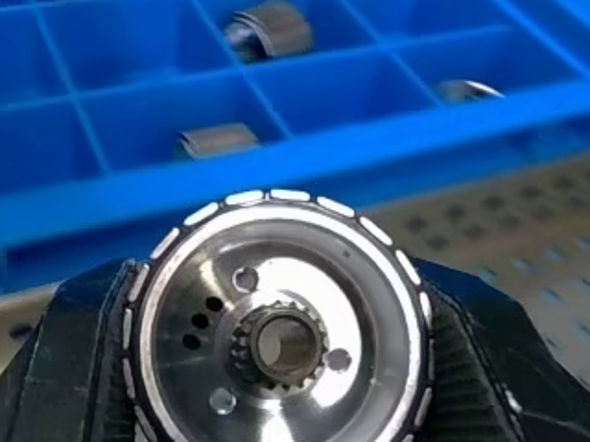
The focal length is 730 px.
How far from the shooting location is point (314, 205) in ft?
0.288

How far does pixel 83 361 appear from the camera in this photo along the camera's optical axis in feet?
0.229

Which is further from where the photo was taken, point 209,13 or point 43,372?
point 209,13

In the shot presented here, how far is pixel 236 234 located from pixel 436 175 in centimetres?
14.1

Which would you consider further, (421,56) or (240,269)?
(421,56)

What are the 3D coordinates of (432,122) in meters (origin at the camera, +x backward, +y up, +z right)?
(-0.207, 0.027, 0.037)

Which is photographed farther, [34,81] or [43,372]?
[34,81]

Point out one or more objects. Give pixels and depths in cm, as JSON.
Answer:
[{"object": "metal rollers", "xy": [277, 347], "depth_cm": 8.6}]

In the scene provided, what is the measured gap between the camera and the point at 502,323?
8.1cm

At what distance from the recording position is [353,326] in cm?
8.7

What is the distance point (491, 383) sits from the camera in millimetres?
72

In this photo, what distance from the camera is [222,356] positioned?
8.6cm

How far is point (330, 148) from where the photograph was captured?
0.632ft

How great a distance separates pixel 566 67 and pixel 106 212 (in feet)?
0.568

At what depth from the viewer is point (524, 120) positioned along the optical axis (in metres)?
0.216

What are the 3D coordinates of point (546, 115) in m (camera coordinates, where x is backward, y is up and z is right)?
(-0.220, 0.030, 0.071)

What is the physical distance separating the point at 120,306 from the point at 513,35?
229 millimetres

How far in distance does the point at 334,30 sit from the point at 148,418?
0.217m
